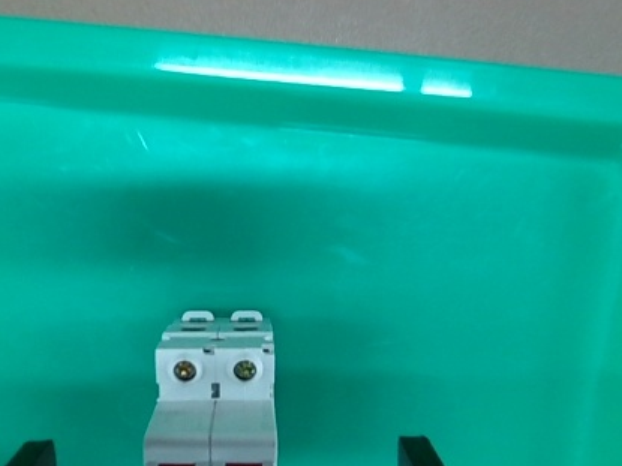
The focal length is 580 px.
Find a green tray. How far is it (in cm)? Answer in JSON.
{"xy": [564, 327], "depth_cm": 21.8}
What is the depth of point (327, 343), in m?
0.22
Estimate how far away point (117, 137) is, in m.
0.20
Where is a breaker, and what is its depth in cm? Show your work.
Position in the image: (213, 451)
Edge pixels: (144, 448), (276, 448)
Apparent span = 276 - 144 = 132 px
Physical span ~ 3.5 cm
Distance from the camera = focal length * physical span / apparent span = 580 * 3.5 / 132 = 15.4 cm
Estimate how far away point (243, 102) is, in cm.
19.3
